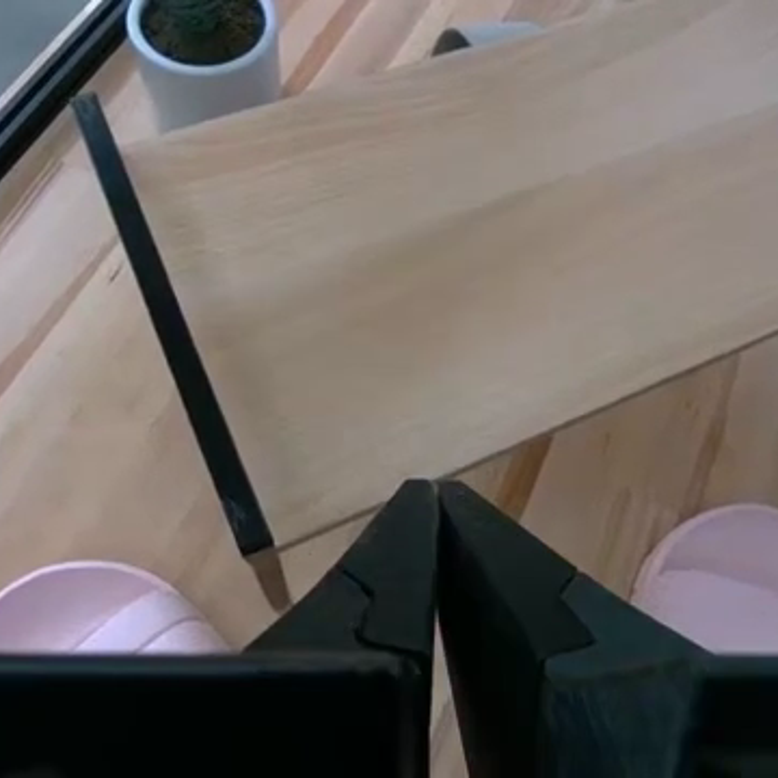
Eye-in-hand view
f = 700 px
Assuming x increases rightward, does the pink slide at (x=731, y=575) have a smaller x-coordinate than the image's centre pixel?
1: no
2: yes
-> 1
If the gripper's shell got scuffed by the pink slide, which side, left or right in the camera's view, would the scuff least likely be on?
1: left
2: right
-> 1
